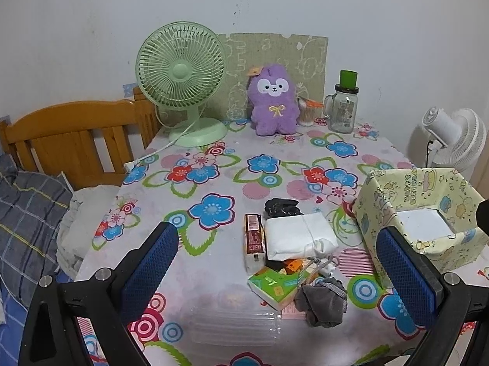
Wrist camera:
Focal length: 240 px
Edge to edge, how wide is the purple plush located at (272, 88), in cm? 13
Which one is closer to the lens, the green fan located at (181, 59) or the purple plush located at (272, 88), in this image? green fan
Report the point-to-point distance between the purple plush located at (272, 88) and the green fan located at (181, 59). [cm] 28
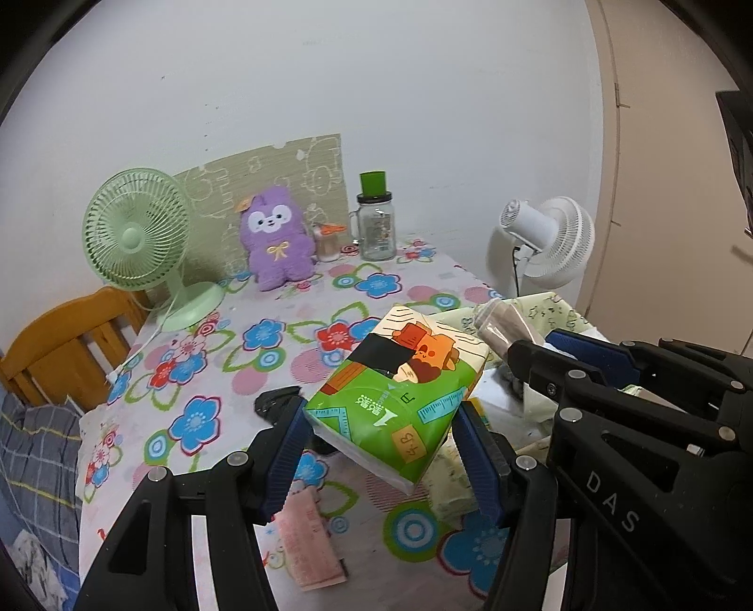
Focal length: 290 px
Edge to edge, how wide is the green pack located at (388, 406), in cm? 5
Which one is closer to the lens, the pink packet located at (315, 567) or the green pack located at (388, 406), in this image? green pack
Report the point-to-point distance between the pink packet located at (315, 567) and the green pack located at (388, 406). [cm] 18
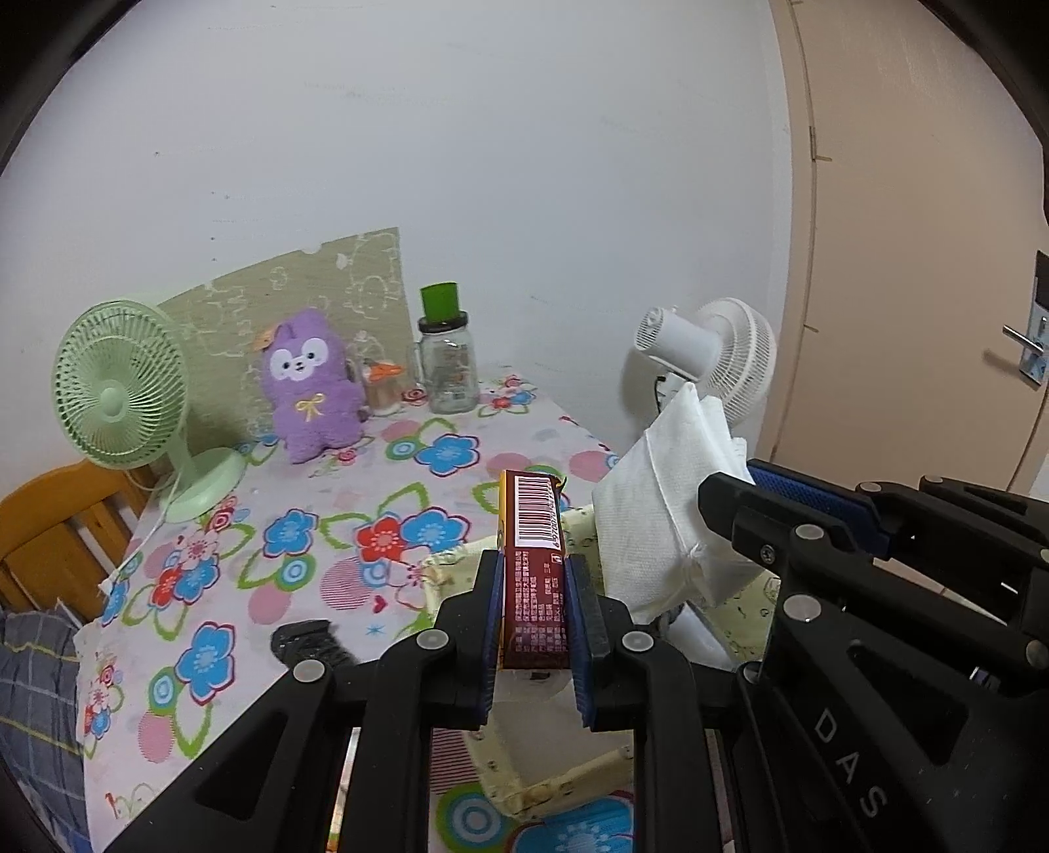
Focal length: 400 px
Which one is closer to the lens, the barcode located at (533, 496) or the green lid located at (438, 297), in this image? barcode
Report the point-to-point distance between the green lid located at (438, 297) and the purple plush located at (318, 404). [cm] 22
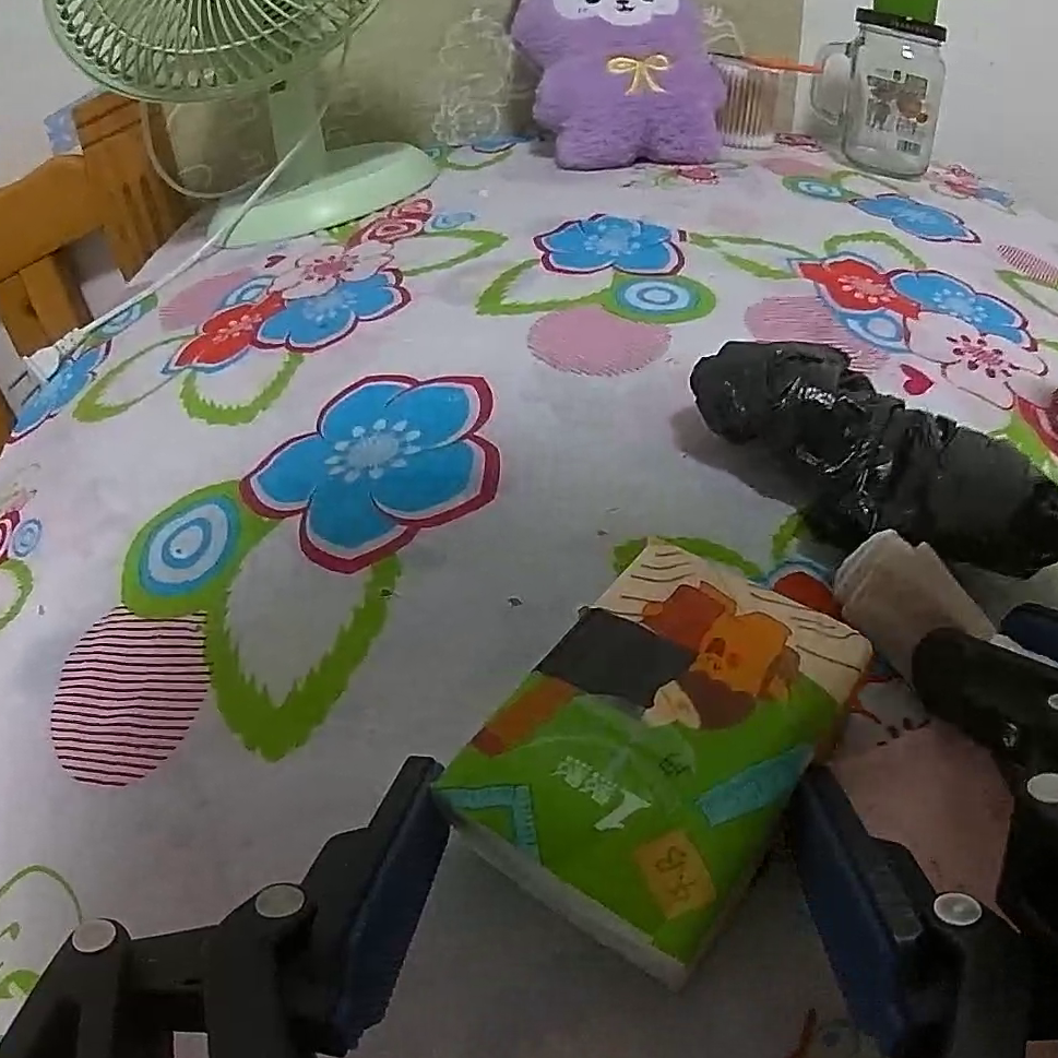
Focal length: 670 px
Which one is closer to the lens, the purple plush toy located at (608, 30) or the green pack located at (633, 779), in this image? green pack
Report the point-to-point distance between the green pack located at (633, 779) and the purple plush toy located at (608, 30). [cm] 47
